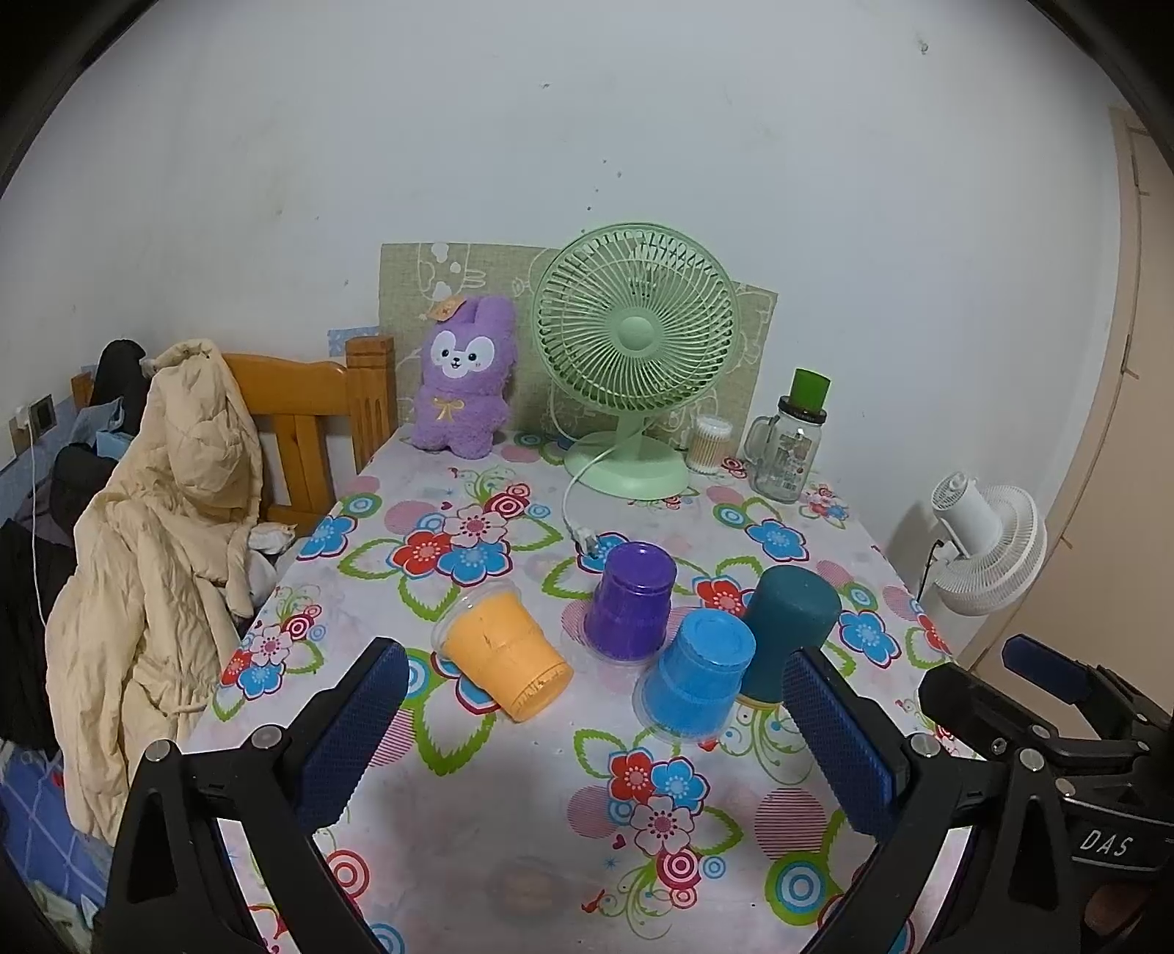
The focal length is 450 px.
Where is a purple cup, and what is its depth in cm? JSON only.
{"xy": [632, 602], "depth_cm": 31.5}
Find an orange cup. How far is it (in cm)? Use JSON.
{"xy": [507, 654], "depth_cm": 27.5}
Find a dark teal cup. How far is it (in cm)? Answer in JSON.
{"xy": [789, 632], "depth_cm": 27.4}
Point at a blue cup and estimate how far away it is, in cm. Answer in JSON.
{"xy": [698, 676], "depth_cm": 26.2}
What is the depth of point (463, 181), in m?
0.490
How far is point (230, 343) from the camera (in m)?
0.568
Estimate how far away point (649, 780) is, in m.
0.261
